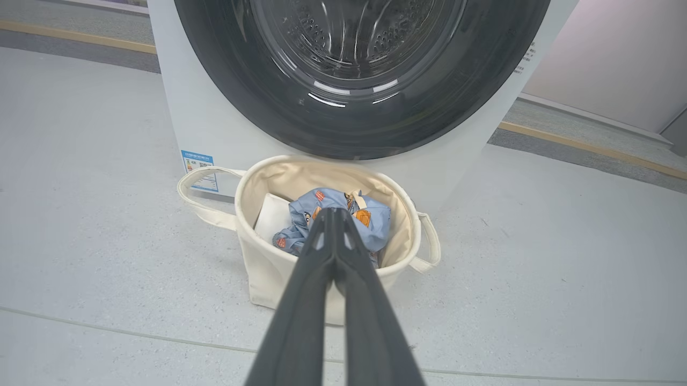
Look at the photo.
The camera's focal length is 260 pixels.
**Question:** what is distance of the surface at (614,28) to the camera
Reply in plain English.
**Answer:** The distance between the lens and the surface at (614,28) is 1.157 metres.

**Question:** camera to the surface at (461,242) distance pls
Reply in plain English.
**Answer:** The z-distance from the camera to the surface at (461,242) is 0.734 metres.

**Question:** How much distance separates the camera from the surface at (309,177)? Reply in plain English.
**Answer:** From where the picture was taken, the surface at (309,177) is about 0.556 metres away.

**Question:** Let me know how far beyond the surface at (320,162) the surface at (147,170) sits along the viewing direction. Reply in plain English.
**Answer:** Depth-wise, the surface at (147,170) exceeds the surface at (320,162) by 0.169 metres.

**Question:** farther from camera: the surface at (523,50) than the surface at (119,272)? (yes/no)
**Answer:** No

